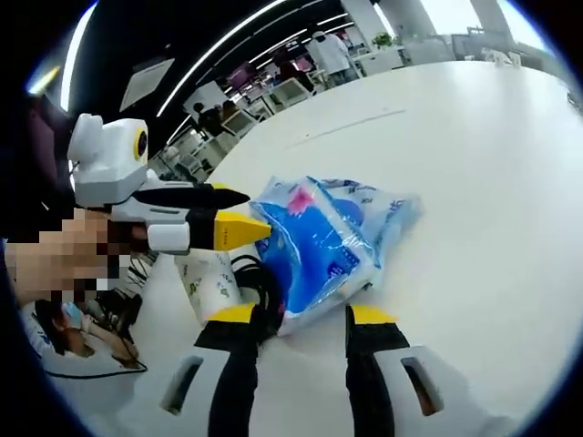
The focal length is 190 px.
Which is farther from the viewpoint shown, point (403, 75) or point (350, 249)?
point (403, 75)

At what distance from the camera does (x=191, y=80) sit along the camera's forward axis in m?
3.487

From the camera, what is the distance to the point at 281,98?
2.338 meters

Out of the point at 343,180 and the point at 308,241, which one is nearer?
the point at 308,241

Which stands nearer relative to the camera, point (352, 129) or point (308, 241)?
point (308, 241)

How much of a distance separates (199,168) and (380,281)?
4.947 meters

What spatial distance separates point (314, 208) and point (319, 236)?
0.034m

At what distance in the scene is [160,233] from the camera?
98mm

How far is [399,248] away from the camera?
153 millimetres

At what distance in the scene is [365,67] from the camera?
2.002 meters

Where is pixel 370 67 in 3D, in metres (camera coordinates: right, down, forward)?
(1.013, -2.213, 1.983)

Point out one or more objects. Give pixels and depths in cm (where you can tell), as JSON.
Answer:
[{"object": "black cable", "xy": [261, 287]}, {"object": "white printed pack", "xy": [209, 282], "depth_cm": 16.0}]

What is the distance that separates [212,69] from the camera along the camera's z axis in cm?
371.0

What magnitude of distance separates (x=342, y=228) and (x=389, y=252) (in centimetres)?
5.3

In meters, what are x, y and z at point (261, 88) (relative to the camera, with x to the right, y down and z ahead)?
(-0.693, -2.403, 2.848)

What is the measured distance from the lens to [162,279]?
38.0 centimetres

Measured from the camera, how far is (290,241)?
15.7 centimetres

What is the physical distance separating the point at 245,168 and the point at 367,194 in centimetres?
41.8
